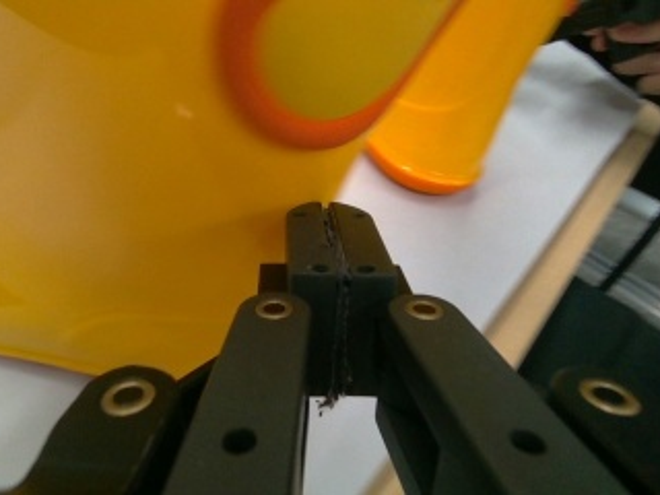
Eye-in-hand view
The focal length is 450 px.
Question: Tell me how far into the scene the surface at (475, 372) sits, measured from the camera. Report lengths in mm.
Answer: Approximately 63 mm

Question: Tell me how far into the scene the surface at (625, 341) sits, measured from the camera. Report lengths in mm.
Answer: Approximately 307 mm

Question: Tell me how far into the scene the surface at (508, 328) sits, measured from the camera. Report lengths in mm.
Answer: Approximately 220 mm

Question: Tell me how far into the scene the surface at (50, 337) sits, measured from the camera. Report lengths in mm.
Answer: Approximately 149 mm

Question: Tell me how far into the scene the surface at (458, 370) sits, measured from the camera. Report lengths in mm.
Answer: Approximately 64 mm

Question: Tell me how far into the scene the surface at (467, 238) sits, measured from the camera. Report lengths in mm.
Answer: Approximately 248 mm

